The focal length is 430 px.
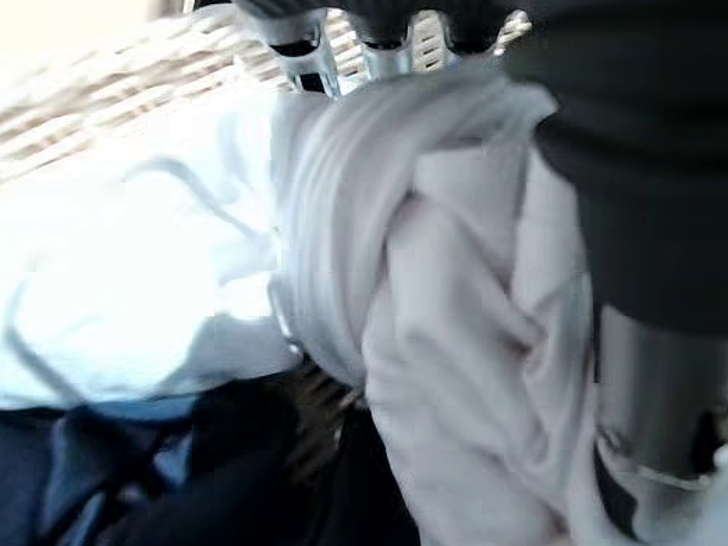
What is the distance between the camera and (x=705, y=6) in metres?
0.041

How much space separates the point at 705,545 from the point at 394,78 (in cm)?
12.7

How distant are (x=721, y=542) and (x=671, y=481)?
28mm

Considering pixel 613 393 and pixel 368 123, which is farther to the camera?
pixel 368 123

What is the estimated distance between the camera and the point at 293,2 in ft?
0.285

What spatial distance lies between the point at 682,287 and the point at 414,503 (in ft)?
0.224

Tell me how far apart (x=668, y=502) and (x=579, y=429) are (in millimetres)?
19

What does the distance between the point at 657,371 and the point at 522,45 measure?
0.173 ft

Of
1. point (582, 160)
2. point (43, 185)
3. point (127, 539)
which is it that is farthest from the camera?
point (43, 185)

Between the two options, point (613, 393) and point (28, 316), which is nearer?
point (613, 393)

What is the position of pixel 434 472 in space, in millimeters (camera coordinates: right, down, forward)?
(15, 41, 88)

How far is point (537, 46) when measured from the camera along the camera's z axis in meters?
0.056

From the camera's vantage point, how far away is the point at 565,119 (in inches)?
2.31

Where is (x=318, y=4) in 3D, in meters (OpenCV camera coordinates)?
(-0.009, -0.052, 0.086)

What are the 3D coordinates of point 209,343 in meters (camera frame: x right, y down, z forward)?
(-0.043, 0.020, 0.127)

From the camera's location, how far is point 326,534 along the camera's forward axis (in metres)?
0.106

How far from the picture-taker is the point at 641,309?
0.203ft

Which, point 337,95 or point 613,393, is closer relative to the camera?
point 613,393

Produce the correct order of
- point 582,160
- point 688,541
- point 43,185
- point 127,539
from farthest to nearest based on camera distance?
1. point 43,185
2. point 127,539
3. point 688,541
4. point 582,160

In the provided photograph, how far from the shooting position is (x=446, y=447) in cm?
8.6

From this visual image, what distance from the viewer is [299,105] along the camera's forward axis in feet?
0.400

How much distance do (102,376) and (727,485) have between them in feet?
0.496

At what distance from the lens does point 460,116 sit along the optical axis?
0.097 metres
